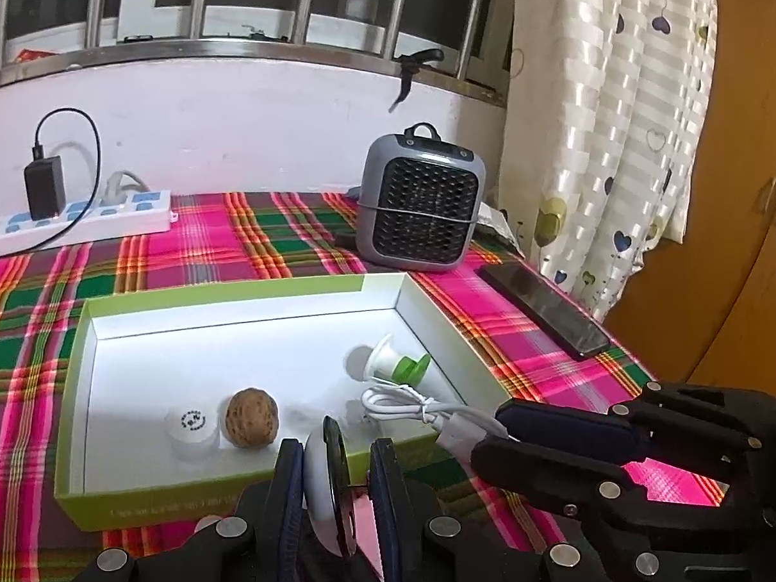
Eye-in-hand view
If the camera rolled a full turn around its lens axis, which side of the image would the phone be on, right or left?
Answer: right
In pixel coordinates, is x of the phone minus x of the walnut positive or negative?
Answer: positive
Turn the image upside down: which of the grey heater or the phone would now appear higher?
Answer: the phone
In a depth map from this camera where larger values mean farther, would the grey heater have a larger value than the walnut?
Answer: yes
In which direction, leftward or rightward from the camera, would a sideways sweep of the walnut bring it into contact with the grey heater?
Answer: rightward
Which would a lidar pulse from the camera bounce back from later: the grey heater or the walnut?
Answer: the grey heater
